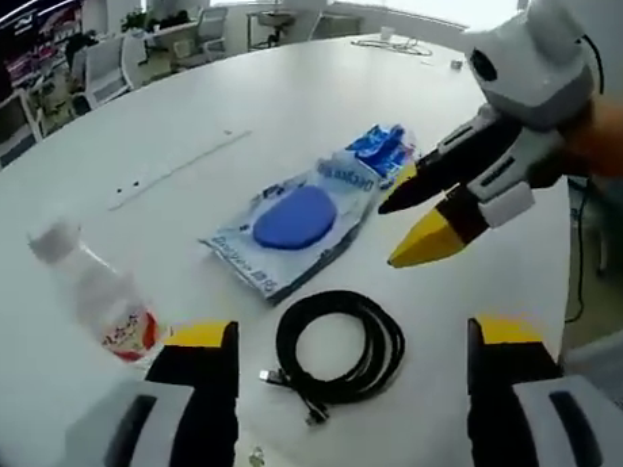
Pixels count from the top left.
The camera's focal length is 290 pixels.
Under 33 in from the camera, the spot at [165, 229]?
yes
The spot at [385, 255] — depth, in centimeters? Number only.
30.9
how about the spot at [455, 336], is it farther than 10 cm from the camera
yes
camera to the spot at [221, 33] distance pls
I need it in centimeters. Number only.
232.5
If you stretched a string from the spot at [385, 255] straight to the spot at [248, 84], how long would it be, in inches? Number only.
24.9
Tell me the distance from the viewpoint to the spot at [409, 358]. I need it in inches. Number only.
9.0
